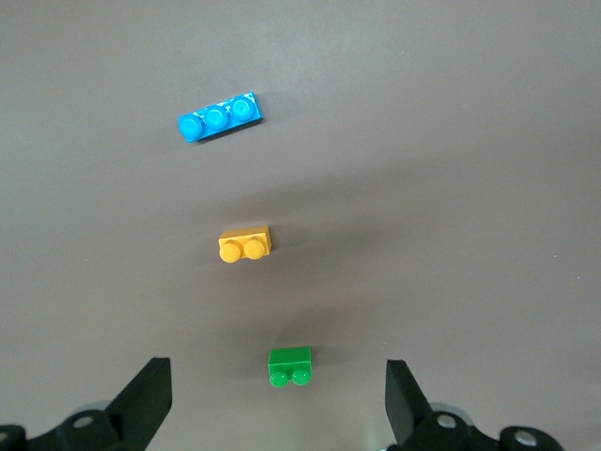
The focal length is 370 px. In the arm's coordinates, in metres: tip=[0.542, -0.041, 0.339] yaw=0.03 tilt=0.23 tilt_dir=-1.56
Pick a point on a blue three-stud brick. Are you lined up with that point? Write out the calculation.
Blue three-stud brick: at (223, 116)
Going straight down, the gripper lands at: (296, 194)
Error right in the image ≈ -0.079 m
Error up in the image ≈ 0.103 m
Image right, in the arm's axes = (cos(yaw), sin(yaw)) = (cos(0.03), sin(0.03)) = (1.000, 0.030)
Image up, in the arm's axes = (-sin(yaw), cos(yaw)) = (-0.030, 1.000)
Move = error right · image right + error up · image up = -0.079 · (1.000, 0.030) + 0.103 · (-0.030, 1.000) = (-0.082, 0.101) m
Goal = tip + move = (0.542, -0.041) + (-0.082, 0.101) = (0.460, 0.060) m
Length of the move = √((-0.082)² + 0.101²) = 0.130 m
Lined up (within 0.02 m)? 0.130 ≥ 0.02, so no
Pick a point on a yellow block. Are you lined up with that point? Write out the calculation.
Yellow block: at (242, 243)
Going straight down, the gripper lands at: (296, 194)
Error right in the image ≈ -0.070 m
Error up in the image ≈ -0.055 m
Image right, in the arm's axes = (cos(yaw), sin(yaw)) = (cos(0.03), sin(0.03)) = (1.000, 0.030)
Image up, in the arm's axes = (-sin(yaw), cos(yaw)) = (-0.030, 1.000)
Move = error right · image right + error up · image up = -0.070 · (1.000, 0.030) + (-0.055) · (-0.030, 1.000) = (-0.068, -0.057) m
Goal = tip + move = (0.542, -0.041) + (-0.068, -0.057) = (0.474, -0.098) m
Length of the move = √((-0.068)² + (-0.057)²) = 0.089 m
Lined up (within 0.02 m)? 0.089 ≥ 0.02, so no
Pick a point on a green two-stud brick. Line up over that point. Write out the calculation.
Green two-stud brick: at (288, 364)
Going straight down, the gripper lands at: (296, 194)
Error right in the image ≈ -0.017 m
Error up in the image ≈ -0.244 m
Image right, in the arm's axes = (cos(yaw), sin(yaw)) = (cos(0.03), sin(0.03)) = (1.000, 0.030)
Image up, in the arm's axes = (-sin(yaw), cos(yaw)) = (-0.030, 1.000)
Move = error right · image right + error up · image up = -0.017 · (1.000, 0.030) + (-0.244) · (-0.030, 1.000) = (-0.010, -0.245) m
Goal = tip + move = (0.542, -0.041) + (-0.010, -0.245) = (0.532, -0.286) m
Length of the move = √((-0.010)² + (-0.245)²) = 0.245 m
Already lined up (within 0.02 m)? 0.245 ≥ 0.02, so no
